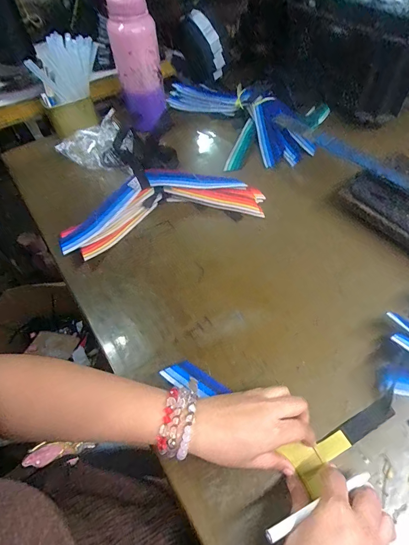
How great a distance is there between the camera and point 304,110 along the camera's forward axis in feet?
2.330

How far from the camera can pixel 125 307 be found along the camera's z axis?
45.9 centimetres

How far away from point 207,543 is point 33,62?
32.99 inches

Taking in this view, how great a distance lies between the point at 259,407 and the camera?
0.304m

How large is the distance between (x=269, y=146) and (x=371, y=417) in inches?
20.68

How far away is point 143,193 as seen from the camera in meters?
0.577

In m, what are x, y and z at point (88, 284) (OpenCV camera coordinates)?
(-0.178, 0.018, 0.485)

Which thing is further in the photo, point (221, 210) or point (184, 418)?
point (221, 210)

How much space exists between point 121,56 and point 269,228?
0.447 metres

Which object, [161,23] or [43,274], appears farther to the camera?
[43,274]

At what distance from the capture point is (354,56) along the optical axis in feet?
2.170

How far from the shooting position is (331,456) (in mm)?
329

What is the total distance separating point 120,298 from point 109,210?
171 millimetres

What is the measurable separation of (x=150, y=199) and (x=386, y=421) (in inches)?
19.11

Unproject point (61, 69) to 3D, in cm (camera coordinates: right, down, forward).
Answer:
(-30.5, -43.4, 67.2)

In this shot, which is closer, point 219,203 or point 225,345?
point 225,345

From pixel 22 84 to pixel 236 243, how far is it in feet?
2.169

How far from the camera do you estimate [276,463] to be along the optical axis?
1.022 feet

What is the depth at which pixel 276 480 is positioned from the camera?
31.9 centimetres

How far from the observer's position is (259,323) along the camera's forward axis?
429mm

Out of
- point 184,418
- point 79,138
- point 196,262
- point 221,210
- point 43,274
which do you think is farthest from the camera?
point 43,274

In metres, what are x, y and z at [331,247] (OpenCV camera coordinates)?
(0.198, -0.040, 0.493)

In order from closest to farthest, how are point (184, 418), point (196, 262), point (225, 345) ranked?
point (184, 418) → point (225, 345) → point (196, 262)
